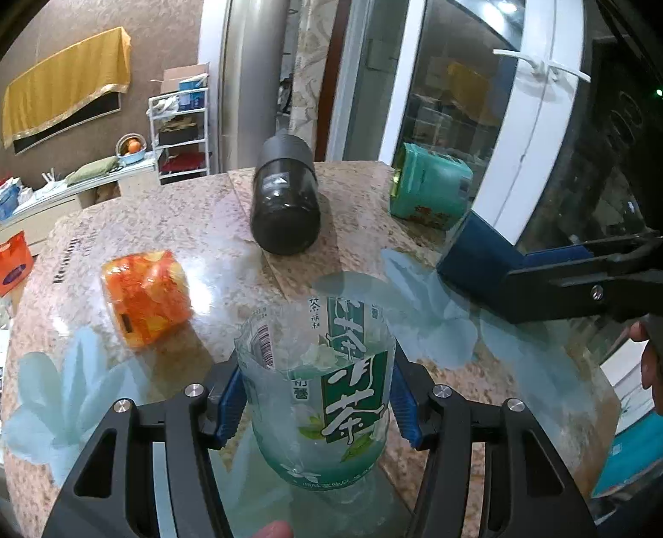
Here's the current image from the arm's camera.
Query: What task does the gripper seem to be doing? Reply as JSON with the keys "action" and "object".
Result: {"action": "grasping", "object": "clear container with a green label"}
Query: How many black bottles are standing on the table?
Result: One
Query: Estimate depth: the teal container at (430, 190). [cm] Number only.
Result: 29.7
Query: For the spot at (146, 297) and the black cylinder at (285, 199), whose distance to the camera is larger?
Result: black cylinder
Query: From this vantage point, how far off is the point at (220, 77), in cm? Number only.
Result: 111.7
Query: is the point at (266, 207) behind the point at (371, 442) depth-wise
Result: yep
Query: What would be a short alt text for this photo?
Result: Gripper around a green-labelled container on a table
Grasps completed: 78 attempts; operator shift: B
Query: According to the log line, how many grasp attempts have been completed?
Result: 78 attempts
